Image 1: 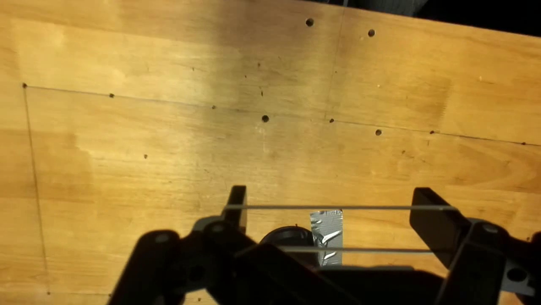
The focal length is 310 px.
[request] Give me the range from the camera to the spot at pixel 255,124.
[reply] 412 mm, roughly.
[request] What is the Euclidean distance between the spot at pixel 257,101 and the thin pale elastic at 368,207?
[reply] About 225 mm.
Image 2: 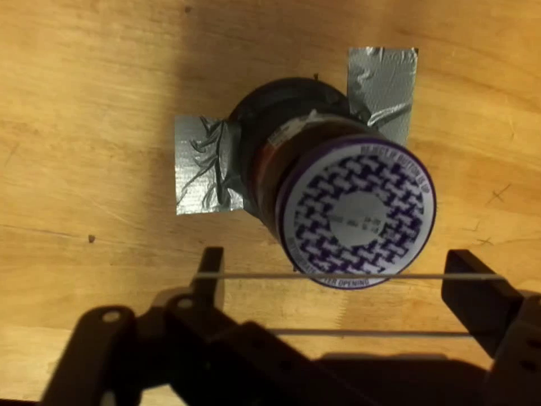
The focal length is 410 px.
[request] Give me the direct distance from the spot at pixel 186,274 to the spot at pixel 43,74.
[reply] Roughly 164 mm.
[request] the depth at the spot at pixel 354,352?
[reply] I'd estimate 359 mm.
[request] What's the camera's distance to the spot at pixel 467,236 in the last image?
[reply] Looks like 333 mm.
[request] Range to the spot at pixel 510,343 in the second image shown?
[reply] 93 mm or so.
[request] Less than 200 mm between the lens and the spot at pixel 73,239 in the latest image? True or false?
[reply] False
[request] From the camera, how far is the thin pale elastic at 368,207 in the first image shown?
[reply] The camera is 458 mm from the thin pale elastic at 368,207 in the first image shown.
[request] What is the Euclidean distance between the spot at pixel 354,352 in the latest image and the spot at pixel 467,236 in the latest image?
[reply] About 134 mm, straight-line.
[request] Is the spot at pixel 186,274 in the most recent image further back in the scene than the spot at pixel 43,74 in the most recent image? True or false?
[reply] True
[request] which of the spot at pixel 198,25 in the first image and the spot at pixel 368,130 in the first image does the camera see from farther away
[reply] The farther one is the spot at pixel 368,130 in the first image.
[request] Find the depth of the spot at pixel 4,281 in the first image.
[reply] Around 461 mm.
